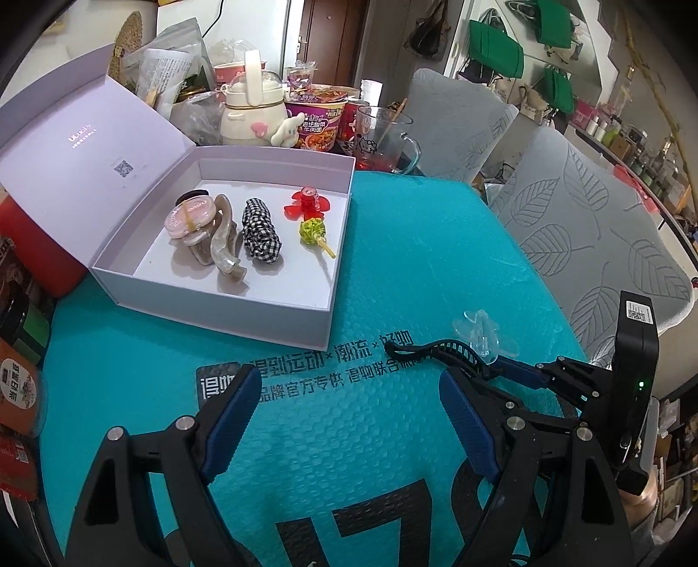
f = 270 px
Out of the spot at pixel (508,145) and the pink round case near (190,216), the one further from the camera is the spot at pixel (508,145).
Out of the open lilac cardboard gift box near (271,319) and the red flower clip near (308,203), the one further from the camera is the red flower clip.
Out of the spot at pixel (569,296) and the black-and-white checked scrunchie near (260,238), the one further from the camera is the spot at pixel (569,296).
